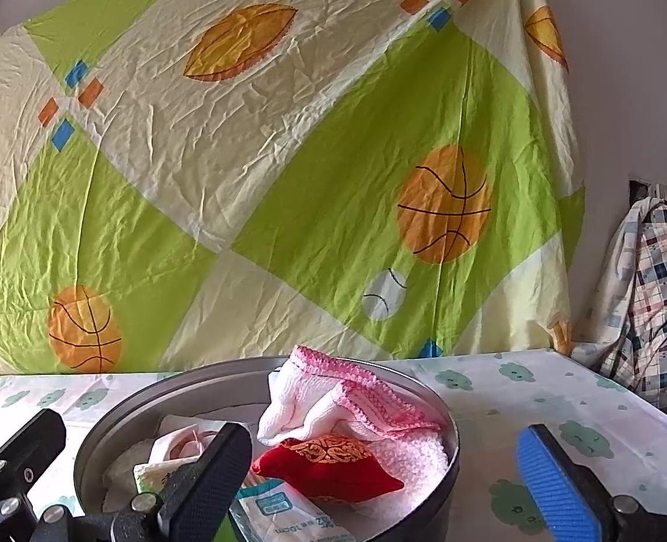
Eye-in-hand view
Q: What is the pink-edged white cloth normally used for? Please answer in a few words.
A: Wiping or drying
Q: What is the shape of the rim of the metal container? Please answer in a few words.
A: Round
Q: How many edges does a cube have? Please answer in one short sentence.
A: A cube has twelve edges.
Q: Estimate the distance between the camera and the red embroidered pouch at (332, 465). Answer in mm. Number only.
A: 180
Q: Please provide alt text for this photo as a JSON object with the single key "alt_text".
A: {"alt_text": "A round metal container holding a cloth, a red item and packets on a patterned tabletop, in front of a hanging fabric printed with sports balls."}
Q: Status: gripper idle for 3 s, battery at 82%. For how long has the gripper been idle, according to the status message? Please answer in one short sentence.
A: The gripper has been idle for 3 s.
